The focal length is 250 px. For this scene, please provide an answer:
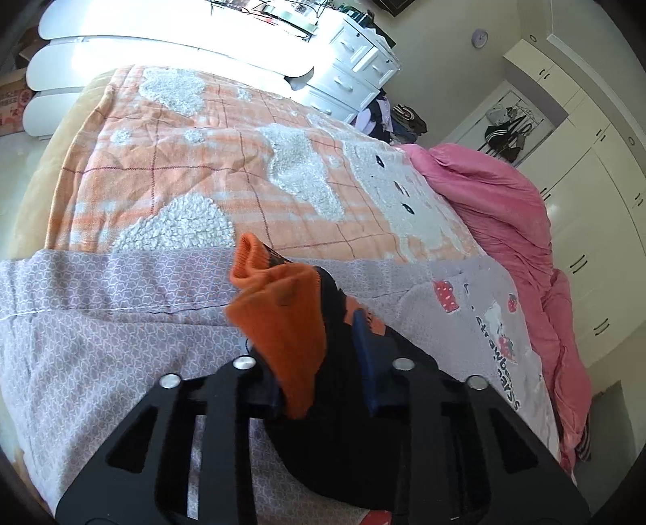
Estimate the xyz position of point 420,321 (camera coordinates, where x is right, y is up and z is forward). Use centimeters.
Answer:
(9.0, -5.9, 21.2)

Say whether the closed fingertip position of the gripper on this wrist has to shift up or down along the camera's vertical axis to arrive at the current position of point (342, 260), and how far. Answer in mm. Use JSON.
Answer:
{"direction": "up", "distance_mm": 33}

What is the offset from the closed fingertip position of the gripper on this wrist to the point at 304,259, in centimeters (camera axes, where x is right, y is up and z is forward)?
(-1.2, 3.3, 4.6)

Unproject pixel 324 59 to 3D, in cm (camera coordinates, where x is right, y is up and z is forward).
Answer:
(1.1, 93.6, 90.1)

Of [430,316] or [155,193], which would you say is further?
[430,316]

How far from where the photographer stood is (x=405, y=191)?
1.544 feet

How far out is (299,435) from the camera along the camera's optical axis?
0.264 ft

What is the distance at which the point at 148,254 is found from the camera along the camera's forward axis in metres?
0.11

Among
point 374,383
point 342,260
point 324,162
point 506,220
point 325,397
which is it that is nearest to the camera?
point 374,383

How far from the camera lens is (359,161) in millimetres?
370

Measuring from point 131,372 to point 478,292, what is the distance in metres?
0.51

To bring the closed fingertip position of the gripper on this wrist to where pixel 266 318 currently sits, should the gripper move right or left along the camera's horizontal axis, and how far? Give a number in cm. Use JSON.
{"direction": "left", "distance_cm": 2.0}

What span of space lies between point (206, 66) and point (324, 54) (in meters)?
0.60

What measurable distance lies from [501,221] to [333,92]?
1.02 m

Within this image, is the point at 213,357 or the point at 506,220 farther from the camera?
the point at 506,220

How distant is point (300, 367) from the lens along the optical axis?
8.8 centimetres

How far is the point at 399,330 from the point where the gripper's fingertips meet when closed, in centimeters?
9.0

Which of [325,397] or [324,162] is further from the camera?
[324,162]

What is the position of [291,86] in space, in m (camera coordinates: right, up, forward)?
(-0.146, 0.800, 0.960)

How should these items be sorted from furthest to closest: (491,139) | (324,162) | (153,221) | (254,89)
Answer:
(491,139) > (254,89) > (324,162) > (153,221)

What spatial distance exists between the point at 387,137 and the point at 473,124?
204.0cm

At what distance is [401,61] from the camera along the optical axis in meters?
1.38

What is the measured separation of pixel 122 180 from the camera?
112mm

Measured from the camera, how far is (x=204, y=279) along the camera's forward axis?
117mm

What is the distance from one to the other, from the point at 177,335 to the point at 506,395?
0.45m

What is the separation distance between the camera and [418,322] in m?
0.21
